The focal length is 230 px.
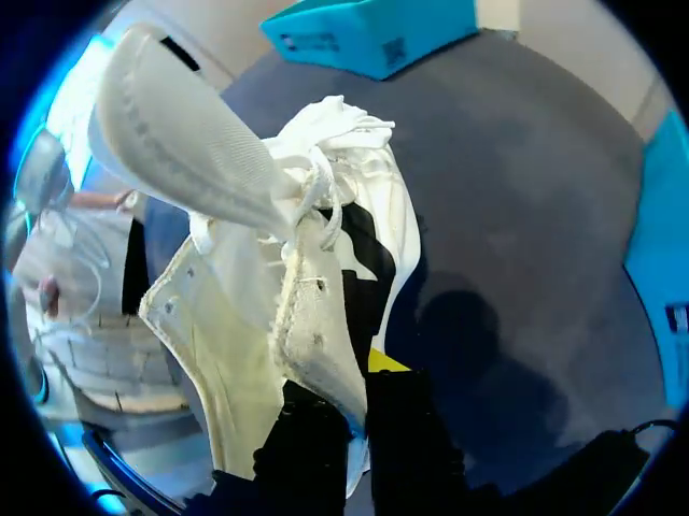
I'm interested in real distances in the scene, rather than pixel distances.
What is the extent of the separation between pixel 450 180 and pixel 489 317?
0.138 meters

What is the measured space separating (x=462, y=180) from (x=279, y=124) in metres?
0.301

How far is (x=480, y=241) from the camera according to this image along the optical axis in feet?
0.612

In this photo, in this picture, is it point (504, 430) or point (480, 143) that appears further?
point (480, 143)

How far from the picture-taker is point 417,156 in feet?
0.724

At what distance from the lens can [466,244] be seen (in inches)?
7.51

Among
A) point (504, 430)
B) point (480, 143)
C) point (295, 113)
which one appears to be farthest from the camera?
point (295, 113)

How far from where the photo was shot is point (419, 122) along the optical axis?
0.227m

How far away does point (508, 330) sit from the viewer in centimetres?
16.5

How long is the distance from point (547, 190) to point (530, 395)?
0.677ft

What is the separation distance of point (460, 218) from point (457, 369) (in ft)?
0.456

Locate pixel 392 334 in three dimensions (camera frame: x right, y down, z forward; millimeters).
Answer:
(30, 64, 199)

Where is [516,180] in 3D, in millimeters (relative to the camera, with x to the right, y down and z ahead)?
(162, -87, 181)

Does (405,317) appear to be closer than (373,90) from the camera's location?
Yes

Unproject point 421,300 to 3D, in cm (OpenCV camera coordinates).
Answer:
(5.6, 3.2, 19.6)

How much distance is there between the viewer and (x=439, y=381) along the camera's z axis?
6.97 inches

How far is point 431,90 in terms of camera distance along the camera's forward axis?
0.756 feet

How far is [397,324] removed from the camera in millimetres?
199

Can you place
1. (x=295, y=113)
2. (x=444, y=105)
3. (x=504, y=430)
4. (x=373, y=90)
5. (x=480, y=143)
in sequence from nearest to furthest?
1. (x=504, y=430)
2. (x=480, y=143)
3. (x=444, y=105)
4. (x=373, y=90)
5. (x=295, y=113)

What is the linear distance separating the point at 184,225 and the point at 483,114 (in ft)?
1.775

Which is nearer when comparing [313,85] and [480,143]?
[480,143]

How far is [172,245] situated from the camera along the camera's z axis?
0.364m

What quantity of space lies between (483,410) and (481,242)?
0.159 m
